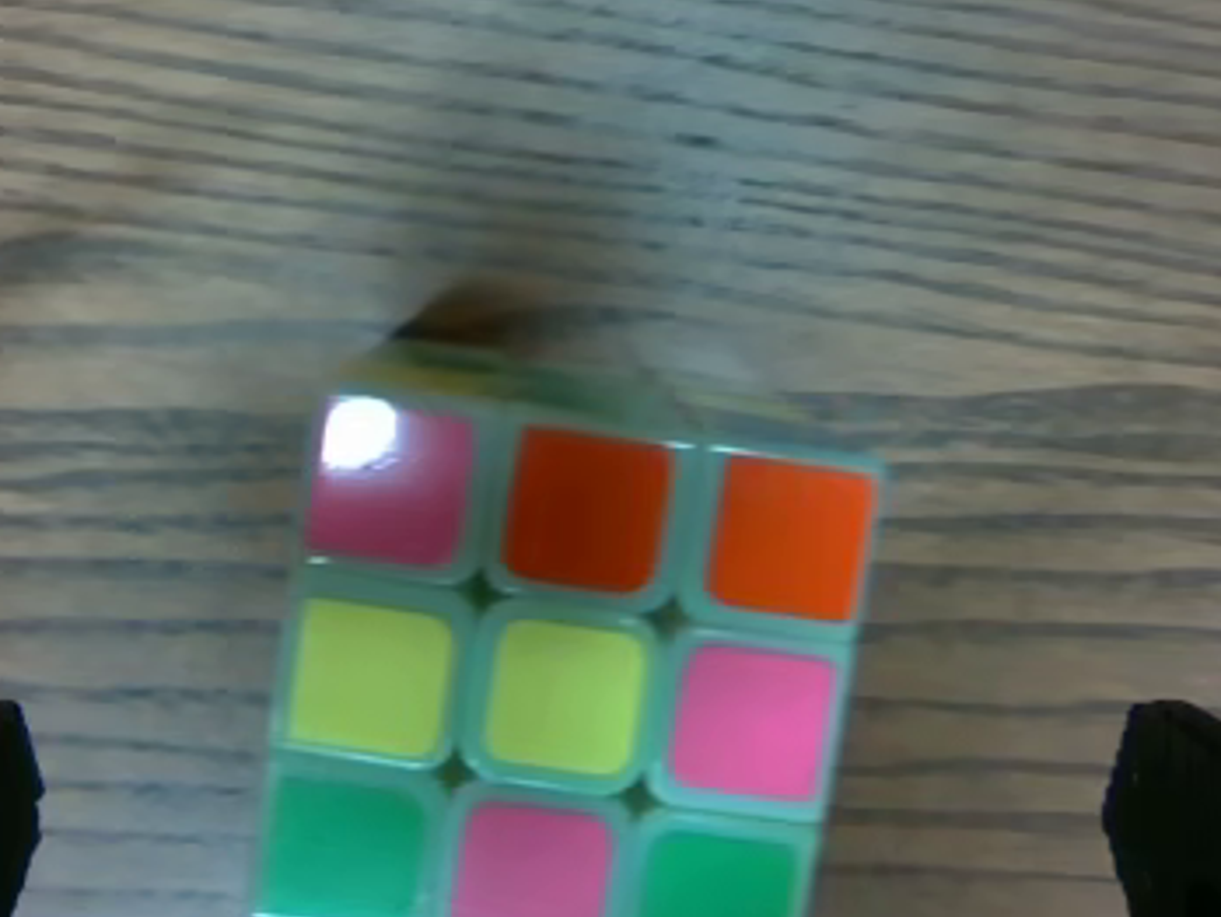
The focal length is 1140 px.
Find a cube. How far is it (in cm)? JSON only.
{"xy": [589, 530], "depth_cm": 10.8}
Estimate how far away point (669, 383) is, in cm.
16.4
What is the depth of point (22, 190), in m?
0.160
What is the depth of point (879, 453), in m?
0.165
